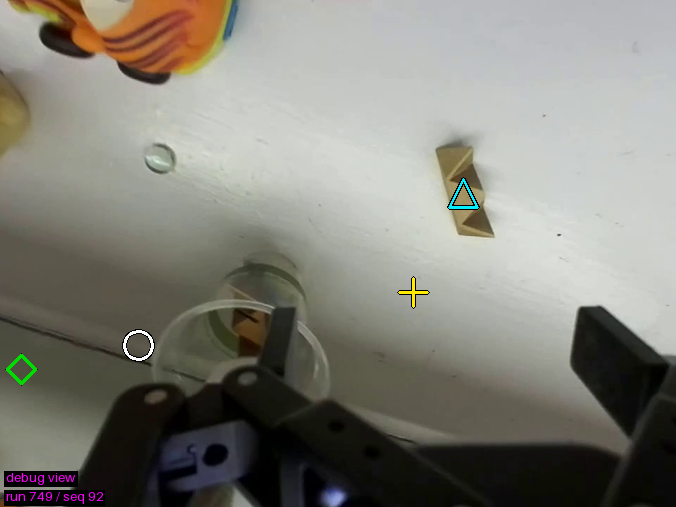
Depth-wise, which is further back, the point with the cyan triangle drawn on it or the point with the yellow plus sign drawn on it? point with the yellow plus sign drawn on it
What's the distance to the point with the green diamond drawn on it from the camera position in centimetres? 41.8
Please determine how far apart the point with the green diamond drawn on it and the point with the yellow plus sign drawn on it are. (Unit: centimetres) 31.9
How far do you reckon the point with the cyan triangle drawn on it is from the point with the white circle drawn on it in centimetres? 27.3
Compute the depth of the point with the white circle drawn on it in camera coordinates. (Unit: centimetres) 40.7
